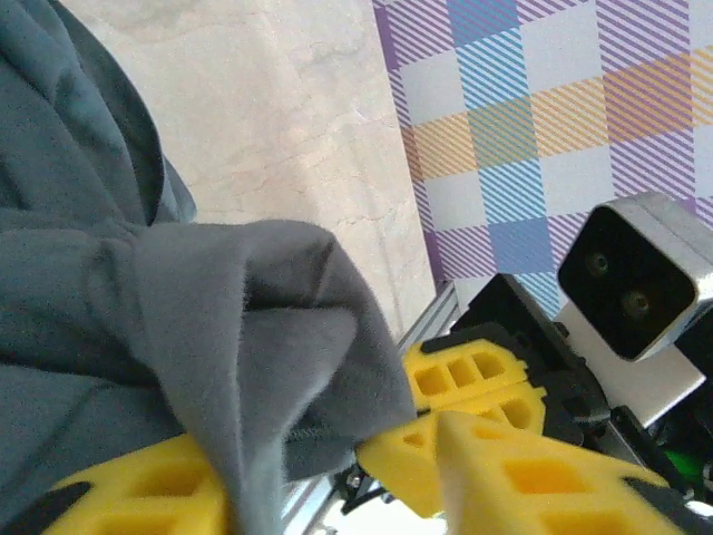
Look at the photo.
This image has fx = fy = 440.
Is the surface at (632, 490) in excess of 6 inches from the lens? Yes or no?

No.

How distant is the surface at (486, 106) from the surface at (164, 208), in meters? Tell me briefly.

The distance separating the surface at (164, 208) and the surface at (486, 106) is roughly 0.512 meters.

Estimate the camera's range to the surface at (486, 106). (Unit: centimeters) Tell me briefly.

Looking through the camera, the surface at (486, 106) is about 62.2 centimeters away.

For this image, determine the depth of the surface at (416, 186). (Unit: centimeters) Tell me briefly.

The estimated depth of the surface at (416, 186) from the camera is 71.6 centimeters.

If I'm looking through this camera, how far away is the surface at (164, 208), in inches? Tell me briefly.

From the viewpoint of this photo, the surface at (164, 208) is 10.3 inches away.

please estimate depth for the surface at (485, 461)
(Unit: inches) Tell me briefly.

The surface at (485, 461) sits 2.7 inches from the camera.

